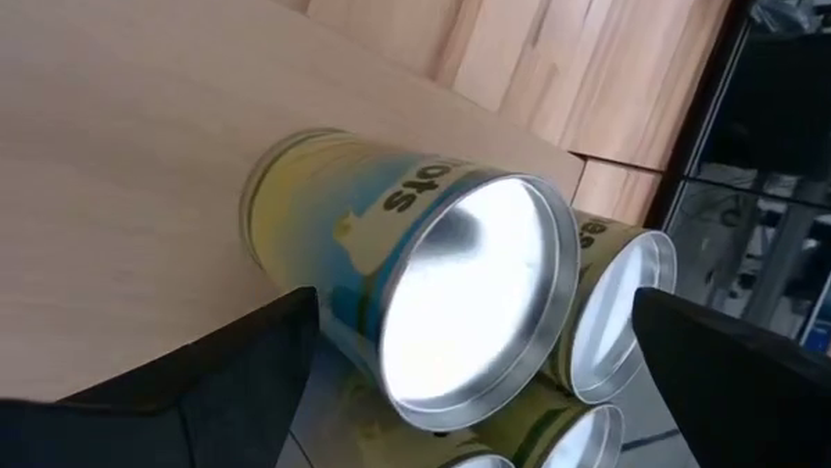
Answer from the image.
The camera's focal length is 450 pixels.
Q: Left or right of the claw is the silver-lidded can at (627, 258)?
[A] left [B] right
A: B
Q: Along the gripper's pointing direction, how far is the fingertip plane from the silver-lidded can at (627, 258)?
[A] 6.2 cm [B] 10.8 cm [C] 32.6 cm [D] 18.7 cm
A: A
